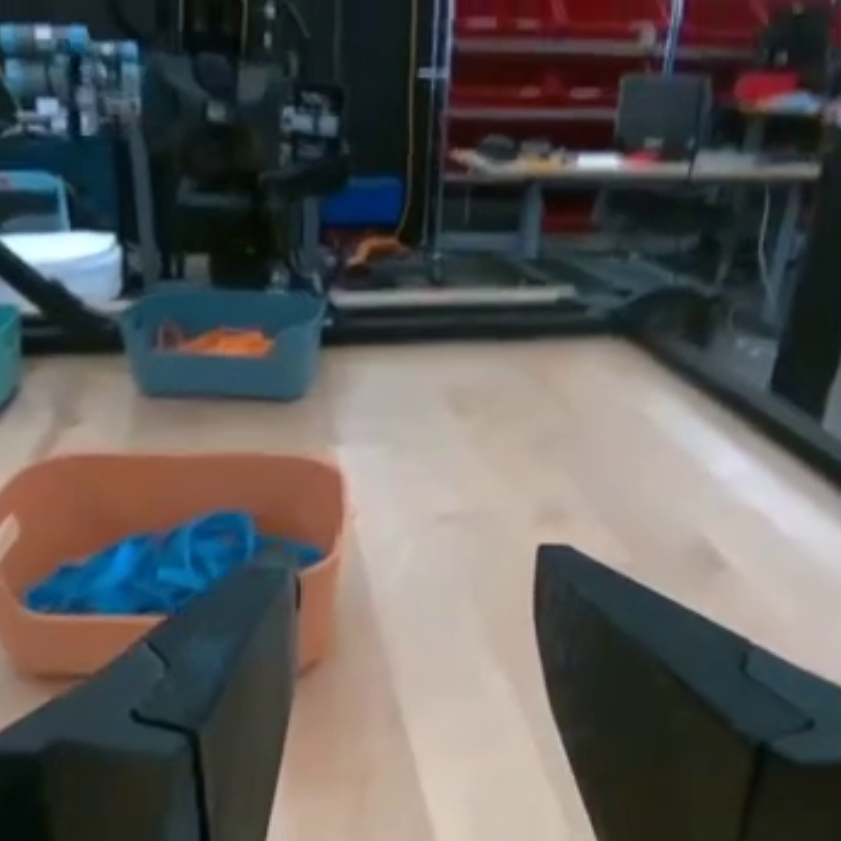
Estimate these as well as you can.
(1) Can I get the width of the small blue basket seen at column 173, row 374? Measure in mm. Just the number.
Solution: 148
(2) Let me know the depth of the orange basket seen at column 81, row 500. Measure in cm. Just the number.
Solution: 38.4
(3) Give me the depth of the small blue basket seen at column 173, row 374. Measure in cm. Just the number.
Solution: 59.8
